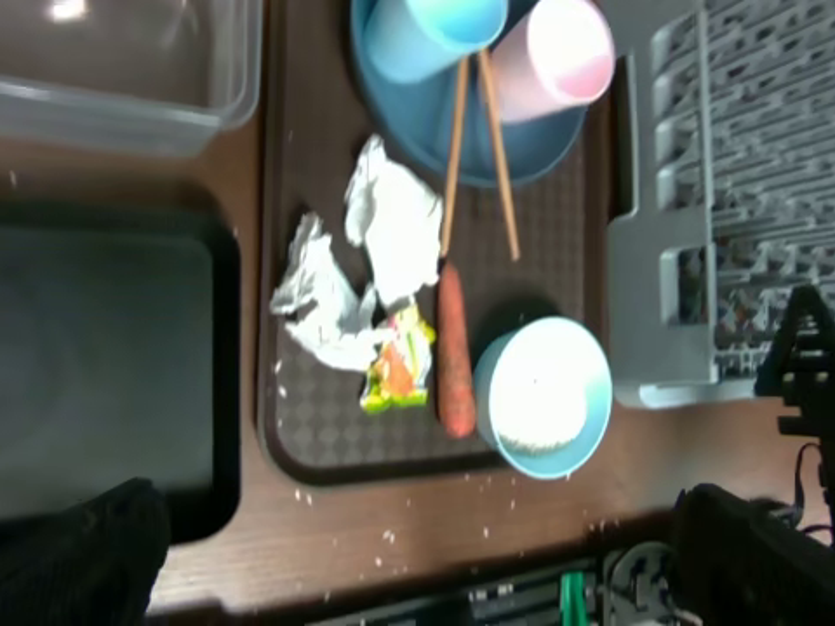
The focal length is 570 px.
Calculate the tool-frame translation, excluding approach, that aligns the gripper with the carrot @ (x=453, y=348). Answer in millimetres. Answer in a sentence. The in-plane displacement from the gripper axis to the carrot @ (x=453, y=348) amounts to 24 millimeters right and 132 millimeters down.
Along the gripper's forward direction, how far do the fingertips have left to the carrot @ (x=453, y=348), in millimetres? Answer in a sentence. Depth-wise, along the approach, the carrot @ (x=453, y=348) lies in front of the fingers by 290 millimeters.
